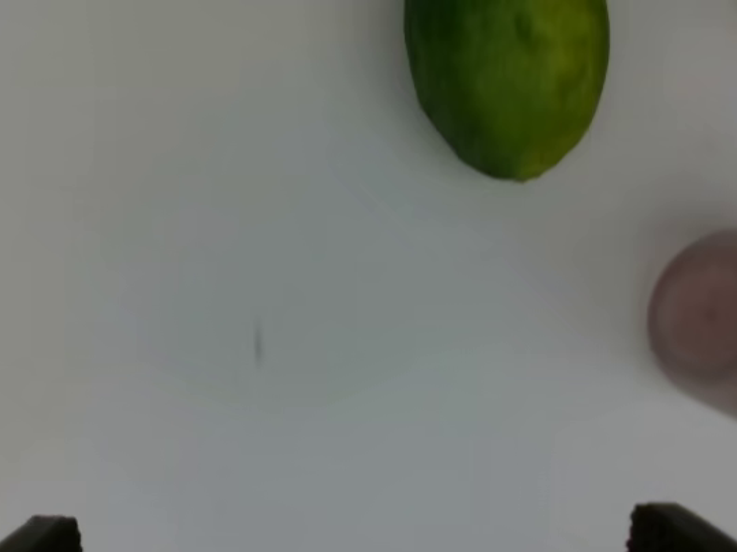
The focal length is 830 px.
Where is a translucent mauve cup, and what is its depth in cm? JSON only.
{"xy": [710, 321], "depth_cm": 26.6}
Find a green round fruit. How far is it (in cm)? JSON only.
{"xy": [507, 75], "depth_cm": 23.9}
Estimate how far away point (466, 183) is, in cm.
29.3
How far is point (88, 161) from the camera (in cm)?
28.3
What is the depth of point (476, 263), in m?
0.296
